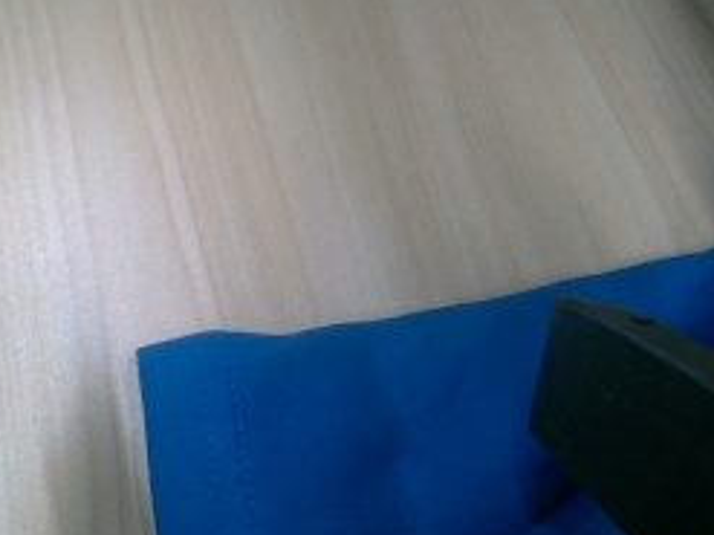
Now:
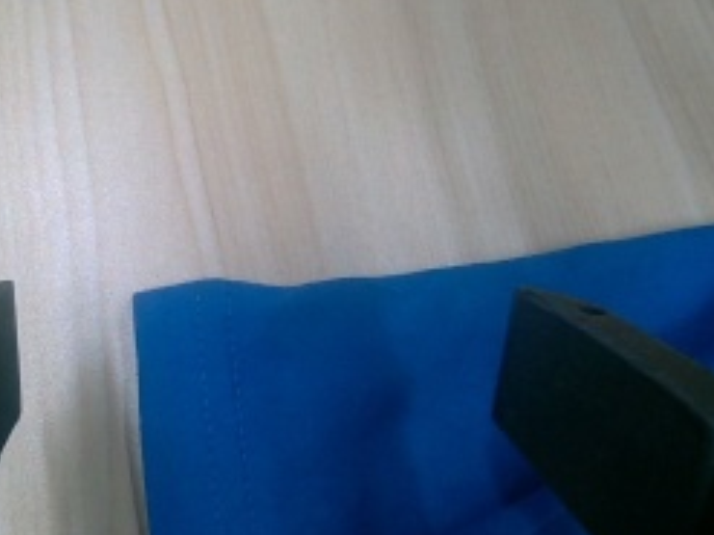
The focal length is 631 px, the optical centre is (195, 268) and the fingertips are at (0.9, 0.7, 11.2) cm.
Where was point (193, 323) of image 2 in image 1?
[195, 374]
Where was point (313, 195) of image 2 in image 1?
[304, 242]
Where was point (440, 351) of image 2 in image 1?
[437, 389]
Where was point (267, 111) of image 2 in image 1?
[255, 166]
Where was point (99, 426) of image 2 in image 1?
[110, 480]
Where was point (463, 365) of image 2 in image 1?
[460, 402]
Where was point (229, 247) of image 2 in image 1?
[226, 298]
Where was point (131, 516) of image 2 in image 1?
out of view
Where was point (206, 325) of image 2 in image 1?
[209, 376]
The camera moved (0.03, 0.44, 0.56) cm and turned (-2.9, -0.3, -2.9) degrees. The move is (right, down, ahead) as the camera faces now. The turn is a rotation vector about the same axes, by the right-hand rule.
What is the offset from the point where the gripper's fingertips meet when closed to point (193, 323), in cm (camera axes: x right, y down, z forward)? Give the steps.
Match in image 1: (195, 374)
Lens distortion: small
Corrected for the turn = (195, 374) rotated by (2.9, 0.3, 2.9) degrees = (194, 341)
Shift in y = 341 - 323 = 18 px
Pixels from centre = 341 - 268 = 73 px
Depth = (focal length * move down - pixels from centre * move ahead) / shift = (631 * 0.44 - 73 * 0.56) / 18 = (277.64 - 40.88) / 18 = 236.76 / 18 = 13.2 cm
Right of the camera = (x - centre x) * depth / focal length = (193 - 195) * 13.2 / 631 = 0.0 cm
Down from the camera = (y - centre y) * depth / focal length = (323 - 268) * 13.2 / 631 = 1.2 cm
Offset = (right, down, depth) - fingertips = (0.0, 1.2, 13.2) - (0.9, 0.7, 11.2) = (-0.9, 0.5, 2.0) cm
If I closed now, would that point be between the fingertips? no
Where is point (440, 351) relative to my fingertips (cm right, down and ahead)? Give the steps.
Match in image 1: (437, 389)
Lens distortion: small
Corrected for the turn = (437, 389) rotated by (2.9, 0.3, 2.9) degrees = (433, 368)
Shift in y = 368 - 351 = 17 px
Pixels from centre = 368 - 268 = 100 px
Depth = (focal length * move down - pixels from centre * move ahead) / shift = (631 * 0.44 - 100 * 0.56) / 17 = (277.64 - 56) / 17 = 221.64 / 17 = 13.0 cm
Right of the camera = (x - centre x) * depth / focal length = (440 - 195) * 13.0 / 631 = 5.0 cm
Down from the camera = (y - centre y) * depth / focal length = (351 - 268) * 13.0 / 631 = 1.7 cm
Offset = (right, down, depth) - fingertips = (5.0, 1.7, 13.0) - (0.9, 0.7, 11.2) = (4.1, 1.0, 1.8) cm
If I closed now, would that point be between the fingertips? maybe
